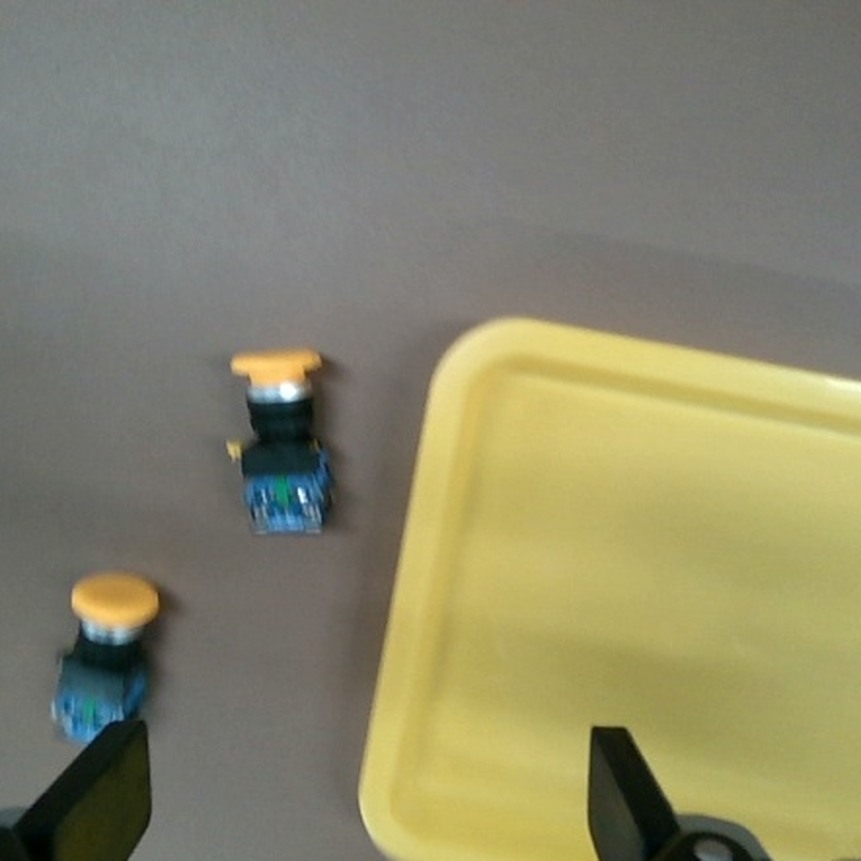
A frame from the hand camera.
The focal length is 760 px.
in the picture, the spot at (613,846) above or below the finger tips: below
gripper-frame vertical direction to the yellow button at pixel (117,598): down
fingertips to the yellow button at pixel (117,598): 23.6 cm
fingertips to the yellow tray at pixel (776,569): 25.5 cm
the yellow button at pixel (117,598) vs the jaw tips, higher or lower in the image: higher
